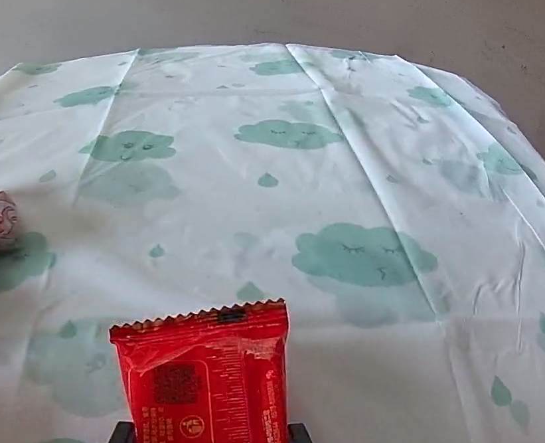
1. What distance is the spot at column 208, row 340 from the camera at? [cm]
I'd estimate 12.4 cm.
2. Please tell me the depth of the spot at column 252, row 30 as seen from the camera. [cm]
103.6 cm.
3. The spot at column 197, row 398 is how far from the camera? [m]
0.107 m.
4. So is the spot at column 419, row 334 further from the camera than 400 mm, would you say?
no
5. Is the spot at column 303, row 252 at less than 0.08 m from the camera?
no
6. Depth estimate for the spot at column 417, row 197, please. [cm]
Somewhere near 23.9 cm.
